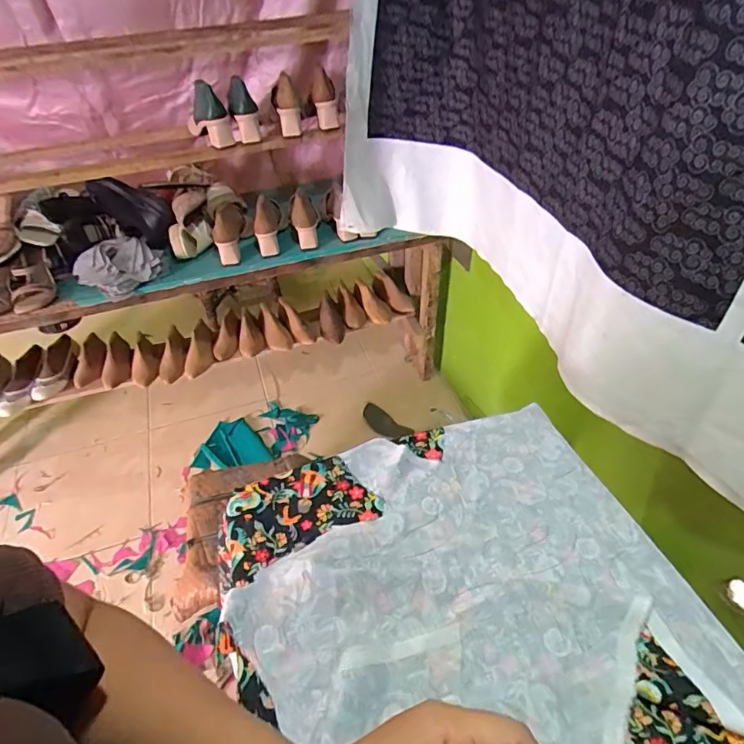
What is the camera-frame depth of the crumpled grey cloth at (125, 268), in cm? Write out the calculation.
Edges: (78, 284), (146, 243)
Real size across the line of sight ≈ 19.5 cm
Size in pixels = √((146 − 78)² + (284 − 243)²) = 79 px
Focal length ≈ 500 px
Depth = focal length × real size ÷ size in pixels = 500 × 19.5 ÷ 79 = 123.4 cm
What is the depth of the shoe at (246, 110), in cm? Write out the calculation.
Edges: (230, 78), (257, 143)
Real size across the line of sight ≈ 16.8 cm
Size in pixels = √((257 − 230)² + (143 − 78)²) = 70 px
Depth = focal length × real size ÷ size in pixels = 500 × 16.8 ÷ 70 = 120.0 cm
